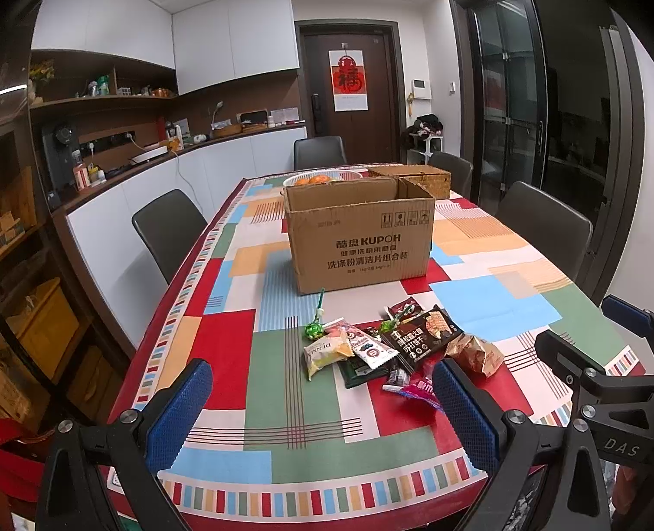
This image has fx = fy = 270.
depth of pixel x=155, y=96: 61.1 inches
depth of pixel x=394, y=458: 8.2 inches
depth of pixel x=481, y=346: 10.6 inches
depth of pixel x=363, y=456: 8.5 inches
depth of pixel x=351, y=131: 96.9 inches
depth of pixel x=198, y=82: 63.5 inches
